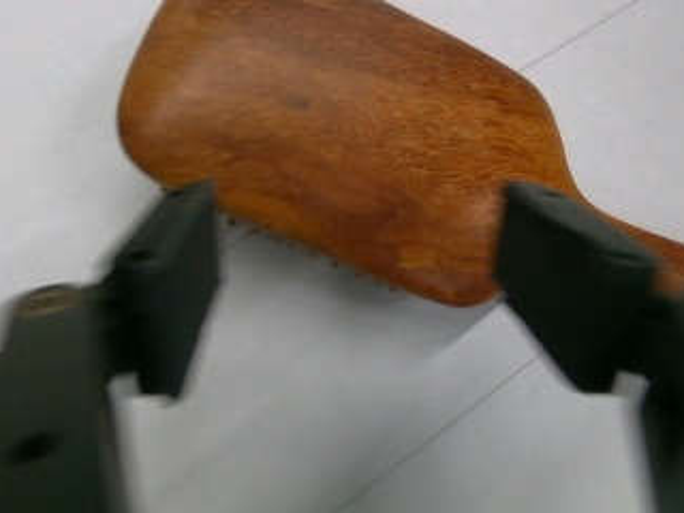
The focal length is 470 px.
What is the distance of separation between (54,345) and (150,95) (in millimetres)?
80

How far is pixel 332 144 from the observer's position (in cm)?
12.7

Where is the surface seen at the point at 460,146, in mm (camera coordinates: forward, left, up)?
(134, -34, 32)

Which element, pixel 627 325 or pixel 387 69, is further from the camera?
pixel 387 69

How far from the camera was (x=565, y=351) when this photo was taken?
8.6 cm

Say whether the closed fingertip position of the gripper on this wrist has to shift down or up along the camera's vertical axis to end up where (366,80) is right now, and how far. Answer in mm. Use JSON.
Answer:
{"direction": "up", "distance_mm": 45}

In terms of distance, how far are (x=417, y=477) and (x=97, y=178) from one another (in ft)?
0.50

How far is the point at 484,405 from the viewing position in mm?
161

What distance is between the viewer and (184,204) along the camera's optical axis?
9.2 centimetres

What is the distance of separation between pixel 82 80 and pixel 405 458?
0.18 m

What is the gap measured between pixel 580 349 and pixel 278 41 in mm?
107

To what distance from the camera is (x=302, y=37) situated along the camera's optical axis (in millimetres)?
129

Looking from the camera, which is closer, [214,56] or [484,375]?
[214,56]

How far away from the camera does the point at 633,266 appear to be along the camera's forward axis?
73mm

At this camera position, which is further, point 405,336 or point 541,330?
point 405,336

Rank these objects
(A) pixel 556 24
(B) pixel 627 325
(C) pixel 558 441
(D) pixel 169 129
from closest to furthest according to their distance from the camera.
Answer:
(B) pixel 627 325 → (D) pixel 169 129 → (C) pixel 558 441 → (A) pixel 556 24

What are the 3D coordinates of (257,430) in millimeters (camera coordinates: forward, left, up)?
(152, 28, -57)

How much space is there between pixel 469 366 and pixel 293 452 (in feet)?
0.22

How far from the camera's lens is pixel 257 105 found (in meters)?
0.12

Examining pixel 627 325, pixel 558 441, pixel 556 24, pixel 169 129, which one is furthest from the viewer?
pixel 556 24

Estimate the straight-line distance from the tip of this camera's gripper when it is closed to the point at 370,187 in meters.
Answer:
0.03

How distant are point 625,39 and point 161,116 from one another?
194mm

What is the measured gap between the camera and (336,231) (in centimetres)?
12.9

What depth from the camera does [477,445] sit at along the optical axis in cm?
15.7

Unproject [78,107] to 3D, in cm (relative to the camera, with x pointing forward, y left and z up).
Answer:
(17.2, 10.0, 5.6)

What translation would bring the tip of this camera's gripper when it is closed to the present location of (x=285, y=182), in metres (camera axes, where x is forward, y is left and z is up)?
(0.018, 0.017, 0.015)

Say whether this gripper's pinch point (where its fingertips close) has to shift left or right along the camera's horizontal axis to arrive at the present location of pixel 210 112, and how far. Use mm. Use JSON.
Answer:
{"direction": "left", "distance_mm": 37}
